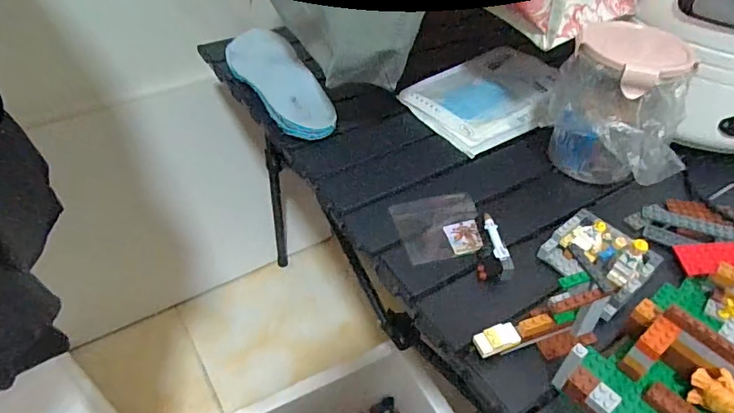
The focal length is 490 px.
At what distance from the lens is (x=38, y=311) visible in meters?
0.44

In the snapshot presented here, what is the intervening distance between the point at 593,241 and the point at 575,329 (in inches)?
3.66

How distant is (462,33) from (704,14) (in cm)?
29.0

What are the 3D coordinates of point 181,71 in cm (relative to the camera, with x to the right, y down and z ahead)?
(-33.7, -24.6, 89.7)

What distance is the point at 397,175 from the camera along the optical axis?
1.753ft

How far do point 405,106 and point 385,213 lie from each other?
0.18 metres

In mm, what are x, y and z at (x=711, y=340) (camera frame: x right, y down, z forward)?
(235, 92, 337)

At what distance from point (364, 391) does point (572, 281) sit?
51.4 centimetres

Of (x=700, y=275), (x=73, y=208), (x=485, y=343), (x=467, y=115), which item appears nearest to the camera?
(x=485, y=343)

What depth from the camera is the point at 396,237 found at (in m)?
0.47

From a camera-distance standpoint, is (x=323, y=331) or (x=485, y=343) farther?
(x=323, y=331)

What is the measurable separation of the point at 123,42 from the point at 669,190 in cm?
82.2

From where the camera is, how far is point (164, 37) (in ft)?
2.79

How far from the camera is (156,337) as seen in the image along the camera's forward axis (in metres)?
0.91

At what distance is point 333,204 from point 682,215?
348mm

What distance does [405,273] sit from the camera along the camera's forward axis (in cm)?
43.9

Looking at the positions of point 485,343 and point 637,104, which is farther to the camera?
point 637,104

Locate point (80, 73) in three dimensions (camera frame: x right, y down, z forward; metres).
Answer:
(-0.458, -0.212, 0.789)

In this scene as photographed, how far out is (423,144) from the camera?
565 mm

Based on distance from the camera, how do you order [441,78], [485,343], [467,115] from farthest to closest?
[441,78], [467,115], [485,343]

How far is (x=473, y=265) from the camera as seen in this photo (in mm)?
446

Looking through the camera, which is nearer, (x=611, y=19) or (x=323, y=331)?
(x=611, y=19)

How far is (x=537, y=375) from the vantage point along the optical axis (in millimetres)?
373
